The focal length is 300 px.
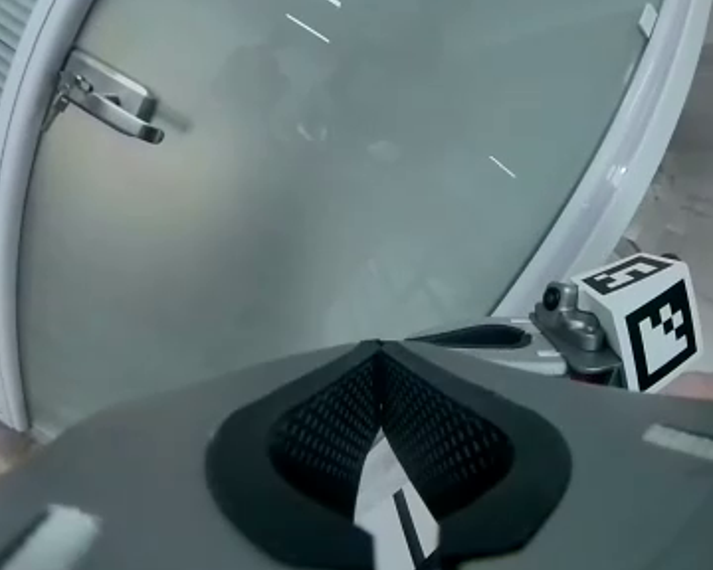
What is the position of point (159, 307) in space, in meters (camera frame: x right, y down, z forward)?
(-0.346, 0.056, 0.500)

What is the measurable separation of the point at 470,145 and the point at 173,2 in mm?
499

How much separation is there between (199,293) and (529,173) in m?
0.621

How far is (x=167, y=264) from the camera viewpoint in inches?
18.07

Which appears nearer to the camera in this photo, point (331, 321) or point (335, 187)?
point (335, 187)

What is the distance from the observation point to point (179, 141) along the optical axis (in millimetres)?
361

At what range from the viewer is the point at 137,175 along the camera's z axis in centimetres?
37.6

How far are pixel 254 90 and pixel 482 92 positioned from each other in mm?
349

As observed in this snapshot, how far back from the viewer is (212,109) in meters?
0.344

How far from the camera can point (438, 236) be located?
50.2 cm

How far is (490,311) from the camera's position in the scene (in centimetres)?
60.3

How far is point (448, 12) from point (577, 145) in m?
0.359

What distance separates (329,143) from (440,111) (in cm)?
17.8

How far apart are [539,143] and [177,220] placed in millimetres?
626

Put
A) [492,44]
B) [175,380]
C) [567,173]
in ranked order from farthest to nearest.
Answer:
[175,380]
[567,173]
[492,44]

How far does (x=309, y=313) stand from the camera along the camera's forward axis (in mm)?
547

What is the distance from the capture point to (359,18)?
0.299 meters

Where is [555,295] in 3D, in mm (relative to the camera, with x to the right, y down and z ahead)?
(144, 15, 198)

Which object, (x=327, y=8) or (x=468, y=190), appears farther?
(x=468, y=190)

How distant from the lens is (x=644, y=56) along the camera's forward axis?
0.338 meters

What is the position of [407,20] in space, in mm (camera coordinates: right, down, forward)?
(67, -364, 306)

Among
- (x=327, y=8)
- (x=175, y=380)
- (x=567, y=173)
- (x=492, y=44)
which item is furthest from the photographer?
(x=175, y=380)

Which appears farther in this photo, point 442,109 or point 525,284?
point 525,284
